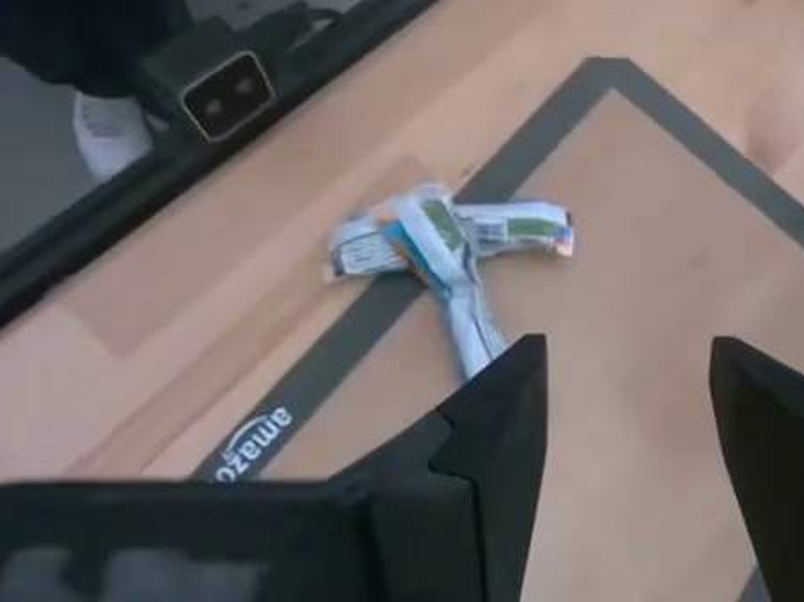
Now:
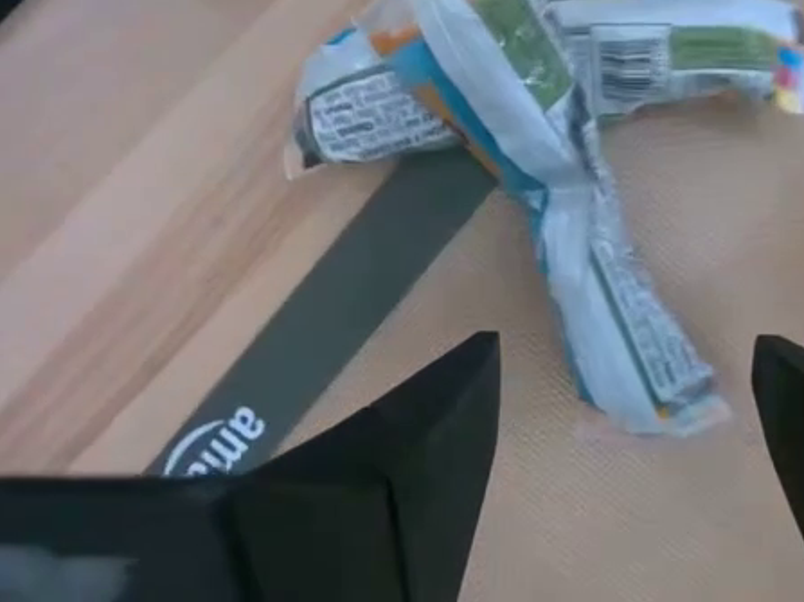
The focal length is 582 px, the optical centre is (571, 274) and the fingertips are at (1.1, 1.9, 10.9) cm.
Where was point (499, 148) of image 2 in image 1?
[430, 268]
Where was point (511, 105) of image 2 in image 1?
[437, 249]
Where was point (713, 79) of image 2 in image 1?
[528, 240]
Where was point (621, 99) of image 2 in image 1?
[486, 248]
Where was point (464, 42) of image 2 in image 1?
[418, 223]
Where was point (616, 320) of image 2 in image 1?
[483, 345]
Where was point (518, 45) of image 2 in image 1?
[441, 225]
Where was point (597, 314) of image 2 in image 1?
[474, 342]
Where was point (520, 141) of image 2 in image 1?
[440, 265]
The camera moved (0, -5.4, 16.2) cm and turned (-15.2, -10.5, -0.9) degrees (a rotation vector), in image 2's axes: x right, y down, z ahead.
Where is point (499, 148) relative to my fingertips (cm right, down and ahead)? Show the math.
In image 1: (430, 268)
Lens distortion: small
With the camera's turn undone = (430, 268) rotated by (15.2, 10.5, 0.9) degrees = (538, 110)
Shift in x = 538 − 499 = 39 px
Pixels from centre = 538 − 571 = -33 px
Depth = (focal length × move right − pixels from centre × move ahead) ÷ shift = (582 × 0 − (-33) × 16.2) ÷ 39 = (0 − (-534.6)) ÷ 39 = 534.6 ÷ 39 = 13.7 cm
Right of the camera = (x − centre x) × depth ÷ focal length = (499 − 571) × 13.7 ÷ 582 = -1.7 cm
Down from the camera = (y − centre y) × depth ÷ focal length = (148 − 274) × 13.7 ÷ 582 = -3.0 cm
From the fingertips = (right, down, depth) − fingertips = (-1.7, -3.0, 13.7) − (1.1, 1.9, 10.9) = (-2.8, -4.9, 2.8) cm
If I closed now, would that point be between the fingertips? no
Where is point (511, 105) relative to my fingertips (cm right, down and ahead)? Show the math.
In image 1: (437, 249)
Lens distortion: small
With the camera's turn undone = (437, 249) rotated by (15.2, 10.5, 0.9) degrees = (544, 90)
Shift in x = 544 − 511 = 33 px
Pixels from centre = 544 − 571 = -27 px
Depth = (focal length × move right − pixels from centre × move ahead) ÷ shift = (582 × 0 − (-27) × 16.2) ÷ 33 = (0 − (-437.4)) ÷ 33 = 437.4 ÷ 33 = 13.3 cm
Right of the camera = (x − centre x) × depth ÷ focal length = (511 − 571) × 13.3 ÷ 582 = -1.4 cm
Down from the camera = (y − centre y) × depth ÷ focal length = (105 − 274) × 13.3 ÷ 582 = -3.9 cm
From the fingertips = (right, down, depth) − fingertips = (-1.4, -3.9, 13.3) − (1.1, 1.9, 10.9) = (-2.5, -5.8, 2.4) cm
If I closed now, would that point be between the fingertips? no
